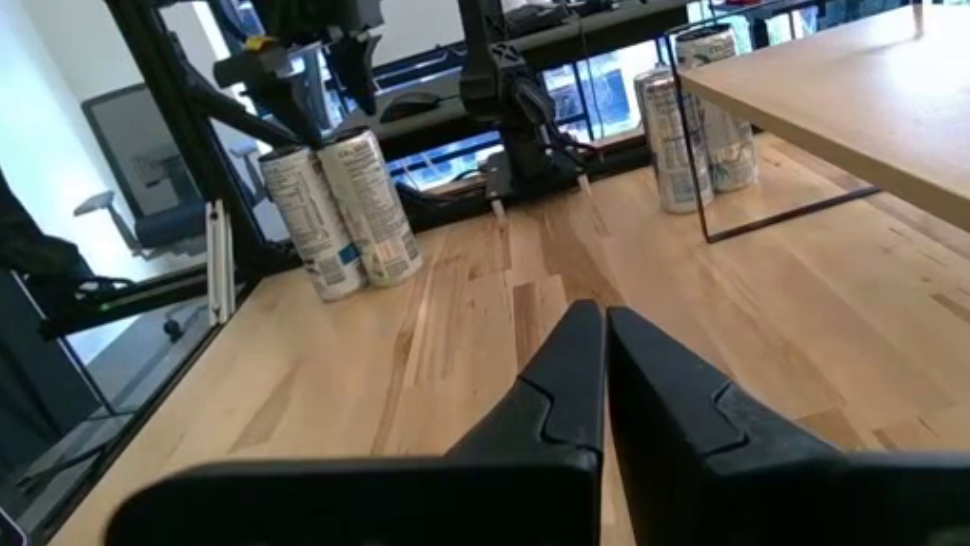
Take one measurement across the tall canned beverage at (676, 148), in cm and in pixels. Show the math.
Real size: about 14.1 cm
Edge pixels: (659, 67), (691, 212)
Size in the image = sqrt((691 - 659)^2 + (212 - 67)^2) = 148 px
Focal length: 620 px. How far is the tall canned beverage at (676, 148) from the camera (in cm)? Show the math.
Distance from the camera = focal length * real size / size in the image = 620 * 14.1 / 148 = 59.1 cm
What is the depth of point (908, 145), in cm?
23.6
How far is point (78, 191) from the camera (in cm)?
290.5
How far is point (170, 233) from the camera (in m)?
2.976
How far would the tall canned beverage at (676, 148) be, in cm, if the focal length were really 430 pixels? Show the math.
Distance from the camera = focal length * real size / size in the image = 430 * 14.1 / 148 = 41.0 cm
